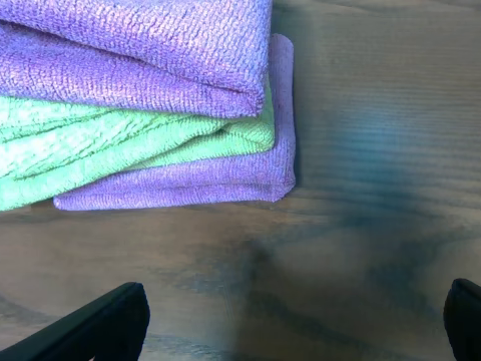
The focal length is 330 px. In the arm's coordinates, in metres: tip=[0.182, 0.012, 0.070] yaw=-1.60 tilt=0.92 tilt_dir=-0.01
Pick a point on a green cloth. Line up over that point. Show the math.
Green cloth: at (97, 140)
Going straight down, the gripper lands at: (292, 316)
Offset right in the picture ≈ -0.091 m
Offset up in the picture ≈ 0.071 m
Picture right, in the arm's axes = (cos(yaw), sin(yaw)) = (cos(-1.60), sin(-1.60)) = (-0.029, -1.000)
Picture up, in the arm's axes = (-sin(yaw), cos(yaw)) = (1.000, -0.029)
Move = offset right × picture right + offset up × picture up = -0.091 × (-0.029, -1.000) + 0.071 × (1.000, -0.029) = (0.074, 0.089) m
Target = tip + move = (0.182, 0.012) + (0.074, 0.089) = (0.256, 0.101) m
Distance to move = √(0.074² + 0.089²) = 0.116 m
Lined up already (within 0.02 m)? 0.116 ≥ 0.02, so no
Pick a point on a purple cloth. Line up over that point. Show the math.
Purple cloth: at (168, 55)
Going straight down, the gripper lands at: (292, 316)
Offset right in the picture ≈ -0.043 m
Offset up in the picture ≈ 0.081 m
Picture right, in the arm's axes = (cos(yaw), sin(yaw)) = (cos(-1.60), sin(-1.60)) = (-0.029, -1.000)
Picture up, in the arm's axes = (-sin(yaw), cos(yaw)) = (1.000, -0.029)
Move = offset right × picture right + offset up × picture up = -0.043 × (-0.029, -1.000) + 0.081 × (1.000, -0.029) = (0.082, 0.041) m
Target = tip + move = (0.182, 0.012) + (0.082, 0.041) = (0.264, 0.053) m
Distance to move = √(0.082² + 0.041²) = 0.092 m
Lined up already (within 0.02 m)? 0.092 ≥ 0.02, so no
